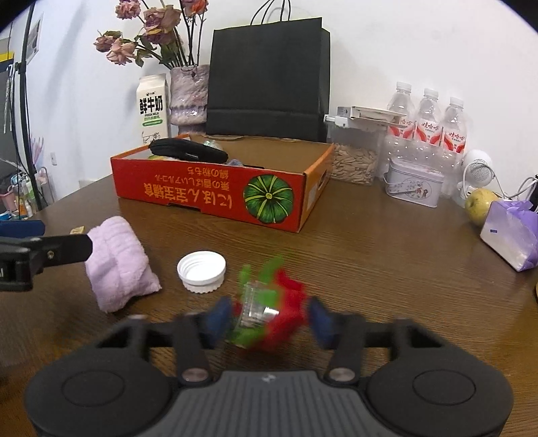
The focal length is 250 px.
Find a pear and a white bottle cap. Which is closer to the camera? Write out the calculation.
Pear: at (479, 205), depth ≈ 30.6 cm
White bottle cap: at (201, 271), depth ≈ 19.6 cm
Compare the depths: 19.6 < 30.6
Closer: white bottle cap
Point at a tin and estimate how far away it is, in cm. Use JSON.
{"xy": [414, 187], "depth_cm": 37.9}
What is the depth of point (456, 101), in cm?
34.2
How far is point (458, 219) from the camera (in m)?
0.353
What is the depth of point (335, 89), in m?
0.465
